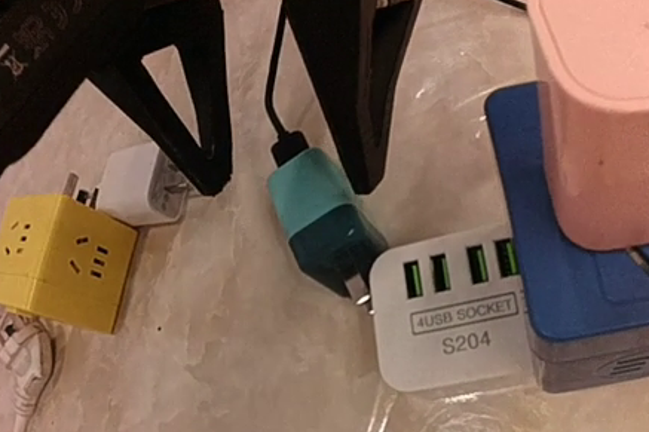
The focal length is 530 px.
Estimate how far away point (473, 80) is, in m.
0.217
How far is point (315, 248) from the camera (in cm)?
17.7
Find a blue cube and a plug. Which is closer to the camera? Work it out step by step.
Blue cube: at (614, 318), depth ≈ 8.5 cm
Plug: at (336, 245), depth ≈ 17.5 cm
Comparison: 8.5 < 17.5
Closer: blue cube
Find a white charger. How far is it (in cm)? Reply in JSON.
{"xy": [141, 192], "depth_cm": 24.1}
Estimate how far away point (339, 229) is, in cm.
17.5
